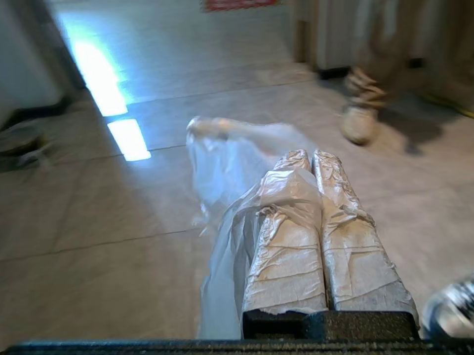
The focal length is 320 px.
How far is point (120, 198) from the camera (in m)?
1.05
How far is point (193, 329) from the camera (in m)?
0.74
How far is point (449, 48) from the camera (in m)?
1.18
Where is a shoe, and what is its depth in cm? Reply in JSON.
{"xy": [361, 117], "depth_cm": 119.7}
